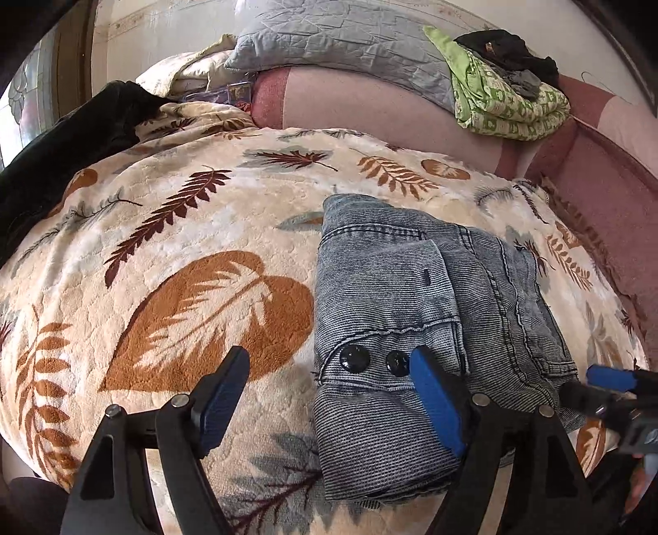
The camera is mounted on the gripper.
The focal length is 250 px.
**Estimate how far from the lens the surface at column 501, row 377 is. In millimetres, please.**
102

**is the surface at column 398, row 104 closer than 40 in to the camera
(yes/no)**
yes

